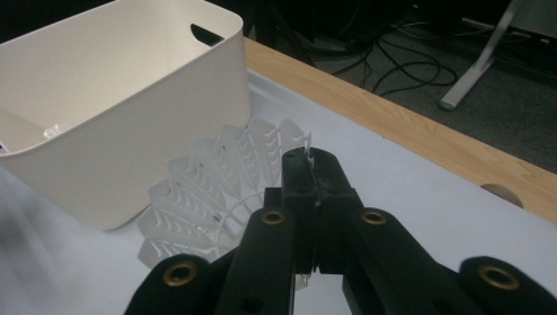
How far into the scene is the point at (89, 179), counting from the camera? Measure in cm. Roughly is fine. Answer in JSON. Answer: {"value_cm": 25}
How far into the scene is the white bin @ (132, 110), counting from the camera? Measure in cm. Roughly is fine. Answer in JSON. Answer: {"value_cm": 24}
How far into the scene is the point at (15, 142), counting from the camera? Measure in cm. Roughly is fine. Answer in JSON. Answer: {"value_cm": 31}
